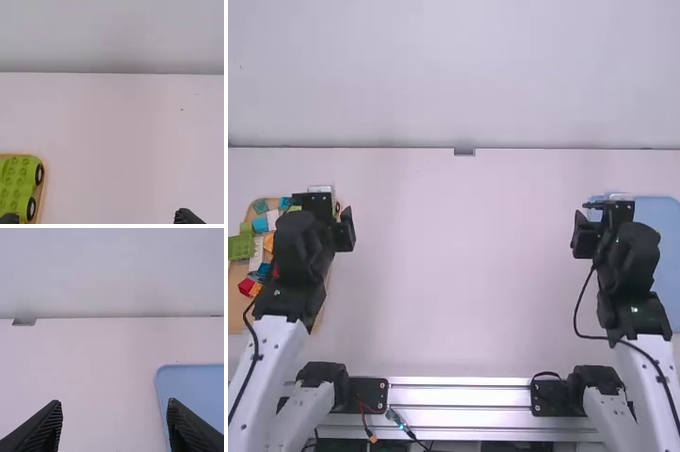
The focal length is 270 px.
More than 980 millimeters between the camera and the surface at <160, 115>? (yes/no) No.
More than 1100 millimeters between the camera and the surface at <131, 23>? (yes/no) No.
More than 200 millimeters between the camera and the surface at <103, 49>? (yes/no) Yes.
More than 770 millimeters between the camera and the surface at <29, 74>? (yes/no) No.
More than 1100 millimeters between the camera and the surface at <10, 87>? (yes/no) No.
